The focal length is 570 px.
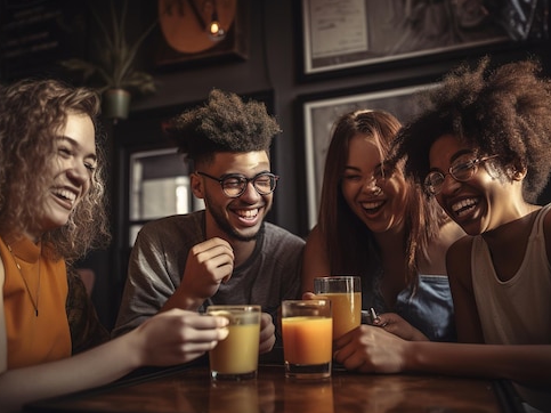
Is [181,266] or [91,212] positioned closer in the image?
[91,212]

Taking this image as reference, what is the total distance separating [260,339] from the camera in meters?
1.38

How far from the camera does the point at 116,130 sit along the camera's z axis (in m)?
4.09

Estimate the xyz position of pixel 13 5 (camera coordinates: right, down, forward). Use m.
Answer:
(-2.01, -1.55, 4.43)

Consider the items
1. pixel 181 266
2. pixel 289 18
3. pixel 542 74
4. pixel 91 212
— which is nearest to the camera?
pixel 91 212

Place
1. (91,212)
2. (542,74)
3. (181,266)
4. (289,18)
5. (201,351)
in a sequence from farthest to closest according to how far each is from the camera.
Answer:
1. (289,18)
2. (542,74)
3. (181,266)
4. (91,212)
5. (201,351)

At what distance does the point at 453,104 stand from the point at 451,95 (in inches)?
1.2

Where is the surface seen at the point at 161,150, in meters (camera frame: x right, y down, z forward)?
(-0.79, -0.39, 3.96)

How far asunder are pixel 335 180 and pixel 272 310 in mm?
544

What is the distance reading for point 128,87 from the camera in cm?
398

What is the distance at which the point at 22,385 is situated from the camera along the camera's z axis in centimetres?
106

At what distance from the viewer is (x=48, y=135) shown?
1.42m

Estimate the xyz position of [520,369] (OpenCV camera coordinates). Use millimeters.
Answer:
(527, 349, 1210)

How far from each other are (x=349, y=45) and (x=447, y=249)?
1.94 meters

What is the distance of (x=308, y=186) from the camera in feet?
11.6

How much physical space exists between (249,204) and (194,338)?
994 millimetres

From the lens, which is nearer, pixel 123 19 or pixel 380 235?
pixel 380 235

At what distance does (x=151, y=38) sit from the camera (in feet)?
13.6

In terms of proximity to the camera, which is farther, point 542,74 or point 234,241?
point 542,74

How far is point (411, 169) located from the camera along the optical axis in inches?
72.3

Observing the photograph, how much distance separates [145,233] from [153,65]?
2.24m

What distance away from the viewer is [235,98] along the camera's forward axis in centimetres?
234

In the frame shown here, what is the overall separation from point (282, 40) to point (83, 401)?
10.2 ft
